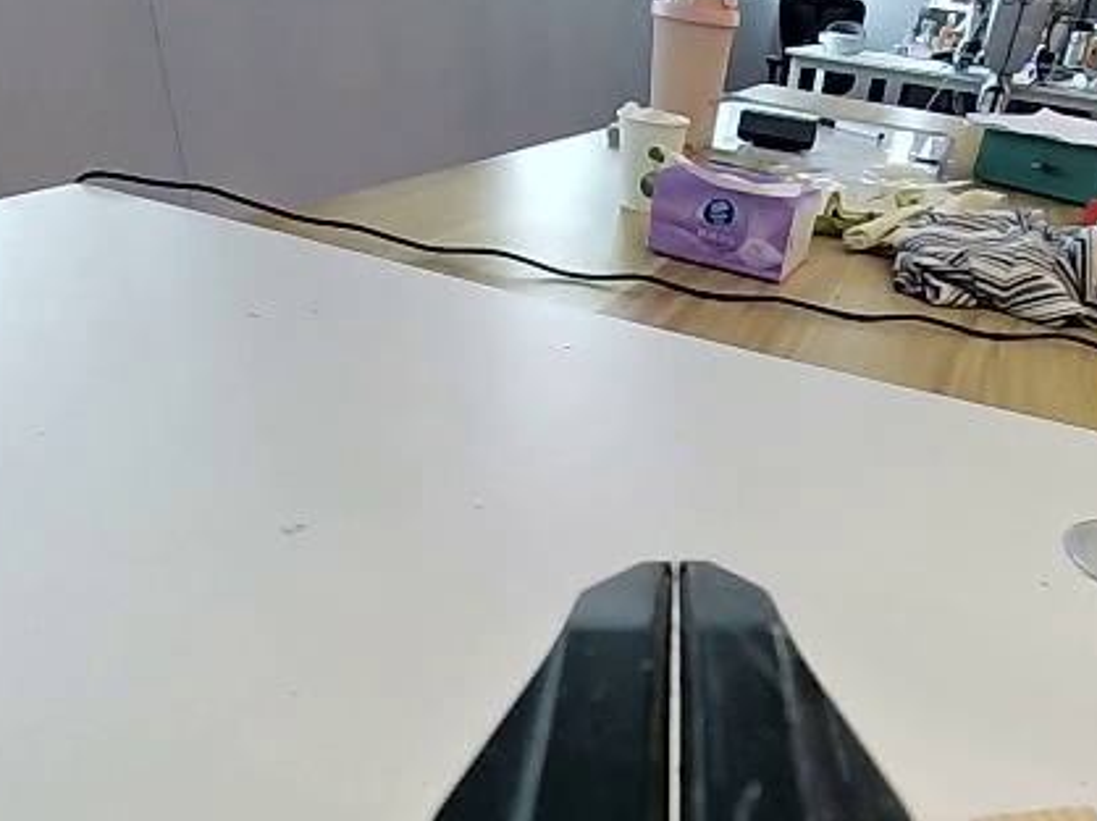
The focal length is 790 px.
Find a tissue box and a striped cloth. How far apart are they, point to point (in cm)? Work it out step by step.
Tissue box: at (717, 216), depth ≈ 64.8 cm
Striped cloth: at (1003, 260), depth ≈ 64.4 cm
Gap across the image ≈ 23.4 cm
Depth gap = 64.8 - 64.4 = 0.4 cm
Straight-line distance = √(gap across the image² + depth gap²) = √(23.4² + 0.4²) = 23.4 cm
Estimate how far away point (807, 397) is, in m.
0.418
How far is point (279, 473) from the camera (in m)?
0.312
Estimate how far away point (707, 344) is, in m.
0.459
